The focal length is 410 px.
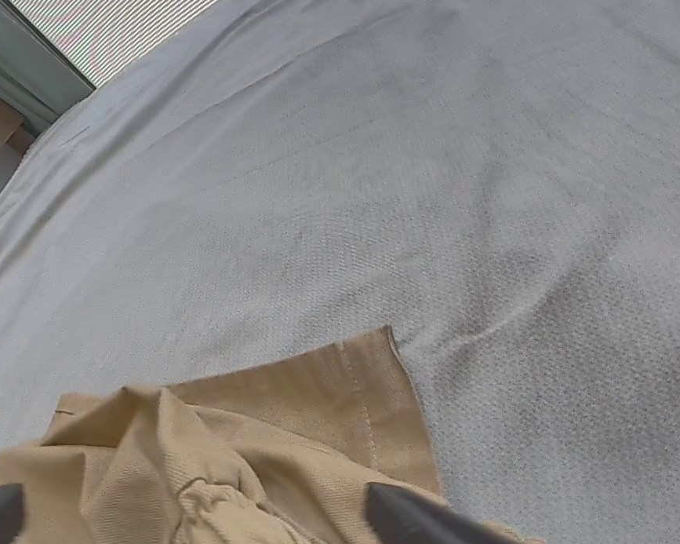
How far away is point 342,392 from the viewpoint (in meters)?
0.153

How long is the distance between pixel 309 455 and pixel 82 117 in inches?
40.66

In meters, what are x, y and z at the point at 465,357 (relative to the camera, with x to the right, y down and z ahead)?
(0.045, 0.029, 0.148)

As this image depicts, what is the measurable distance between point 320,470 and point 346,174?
0.167 metres

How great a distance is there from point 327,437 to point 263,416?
31 mm

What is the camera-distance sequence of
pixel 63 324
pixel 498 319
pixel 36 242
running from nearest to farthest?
pixel 498 319
pixel 63 324
pixel 36 242

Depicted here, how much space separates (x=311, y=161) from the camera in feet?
0.857

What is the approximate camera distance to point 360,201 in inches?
8.64

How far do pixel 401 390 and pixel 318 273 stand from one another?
0.078 metres

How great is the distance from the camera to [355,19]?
370mm

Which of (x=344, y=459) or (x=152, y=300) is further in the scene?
(x=152, y=300)

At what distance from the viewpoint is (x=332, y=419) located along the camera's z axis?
0.491 feet

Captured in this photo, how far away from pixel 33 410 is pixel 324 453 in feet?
0.839

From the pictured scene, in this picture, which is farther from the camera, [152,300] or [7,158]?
[7,158]

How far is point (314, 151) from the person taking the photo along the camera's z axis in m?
0.267

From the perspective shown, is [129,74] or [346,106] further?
[129,74]

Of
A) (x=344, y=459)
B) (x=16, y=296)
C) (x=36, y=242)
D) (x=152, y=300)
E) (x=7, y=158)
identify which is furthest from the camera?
(x=7, y=158)

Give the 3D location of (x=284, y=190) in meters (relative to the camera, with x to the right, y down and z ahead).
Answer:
(-0.034, -0.051, 0.256)

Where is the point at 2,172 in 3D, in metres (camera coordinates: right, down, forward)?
(-0.994, -0.325, 0.927)

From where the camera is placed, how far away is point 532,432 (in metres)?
0.124

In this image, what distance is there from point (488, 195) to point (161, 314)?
19.5 cm

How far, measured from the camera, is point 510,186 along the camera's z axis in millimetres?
183

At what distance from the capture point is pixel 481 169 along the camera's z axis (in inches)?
7.71
